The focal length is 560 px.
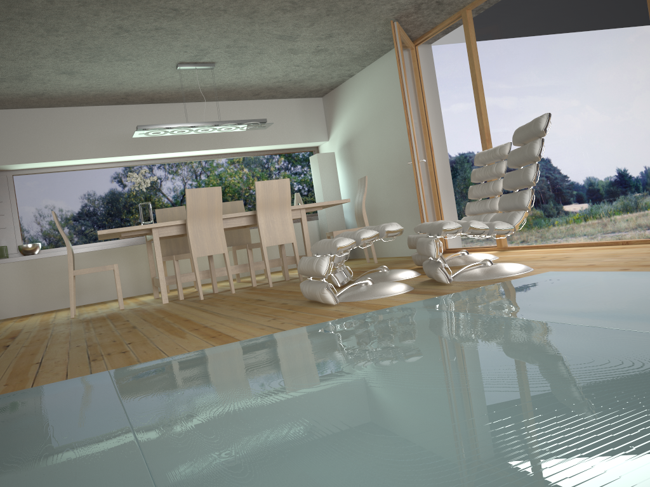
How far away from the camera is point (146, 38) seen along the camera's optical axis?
517 cm

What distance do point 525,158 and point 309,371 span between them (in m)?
2.44

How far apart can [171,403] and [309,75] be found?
600 centimetres

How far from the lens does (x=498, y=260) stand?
459 centimetres

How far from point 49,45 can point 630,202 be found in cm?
504

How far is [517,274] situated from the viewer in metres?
3.49

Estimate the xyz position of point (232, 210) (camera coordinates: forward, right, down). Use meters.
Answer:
(7.24, -1.19, -0.20)

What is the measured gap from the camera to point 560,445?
1003 millimetres

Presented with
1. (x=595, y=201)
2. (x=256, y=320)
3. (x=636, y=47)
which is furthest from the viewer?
(x=595, y=201)

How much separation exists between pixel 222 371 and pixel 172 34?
13.2 ft

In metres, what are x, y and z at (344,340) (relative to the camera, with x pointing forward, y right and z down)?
(2.26, 0.08, 0.46)

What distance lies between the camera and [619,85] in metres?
4.23

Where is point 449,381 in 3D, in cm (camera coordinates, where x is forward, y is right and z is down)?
(149, 33, 41)

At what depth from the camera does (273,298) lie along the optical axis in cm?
430

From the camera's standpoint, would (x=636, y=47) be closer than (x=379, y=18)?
Yes

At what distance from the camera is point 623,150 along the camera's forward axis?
168 inches

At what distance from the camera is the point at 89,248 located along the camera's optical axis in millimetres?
6945

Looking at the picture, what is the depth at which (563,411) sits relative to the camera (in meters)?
1.16

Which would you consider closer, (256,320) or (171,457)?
(171,457)

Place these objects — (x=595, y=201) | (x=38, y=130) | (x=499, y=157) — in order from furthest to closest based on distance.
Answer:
(x=38, y=130) → (x=499, y=157) → (x=595, y=201)

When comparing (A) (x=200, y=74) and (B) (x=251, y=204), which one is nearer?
(A) (x=200, y=74)

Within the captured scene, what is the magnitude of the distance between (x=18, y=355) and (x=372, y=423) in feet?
9.01

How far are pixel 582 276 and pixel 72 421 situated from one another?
2.53 metres
